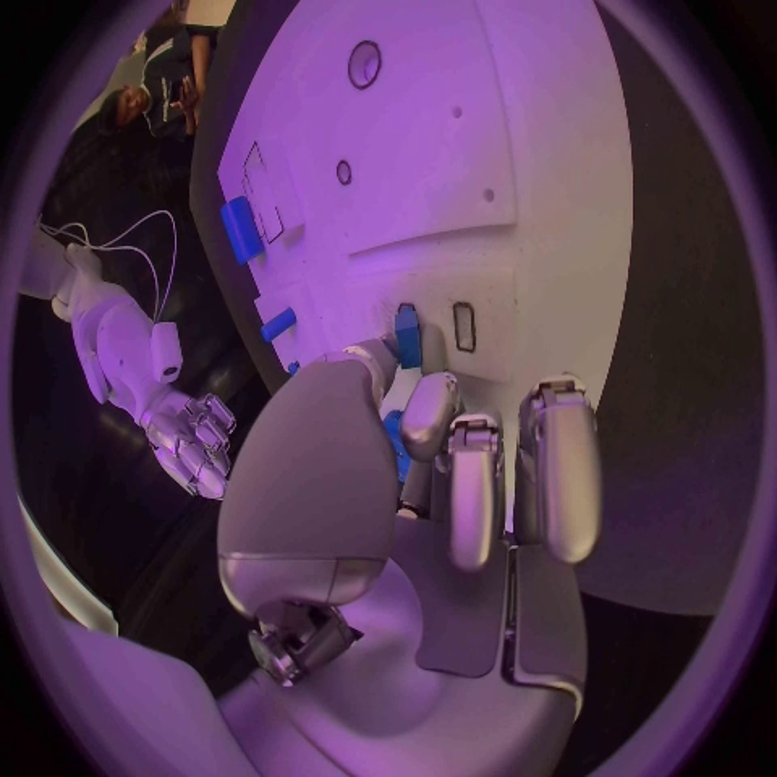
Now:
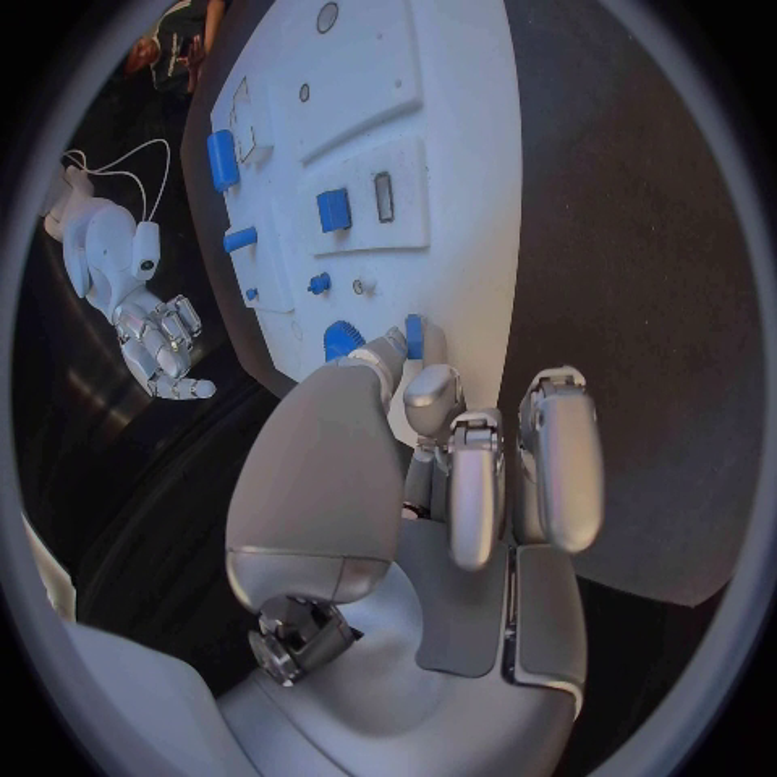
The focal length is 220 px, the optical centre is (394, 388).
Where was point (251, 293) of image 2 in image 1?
[293, 366]
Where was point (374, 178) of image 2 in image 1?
[453, 305]
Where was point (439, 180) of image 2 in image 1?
[529, 319]
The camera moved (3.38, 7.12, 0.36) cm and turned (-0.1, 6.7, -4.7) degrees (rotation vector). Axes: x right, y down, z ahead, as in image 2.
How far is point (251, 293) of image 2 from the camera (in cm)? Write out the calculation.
Same point in image 1: (293, 366)
Lens distortion: too large to triangulate
Estimated depth ~ 26.1 cm
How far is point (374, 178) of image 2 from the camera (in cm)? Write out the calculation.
Same point in image 1: (453, 305)
Lens distortion: too large to triangulate
Estimated depth ~ 11.4 cm
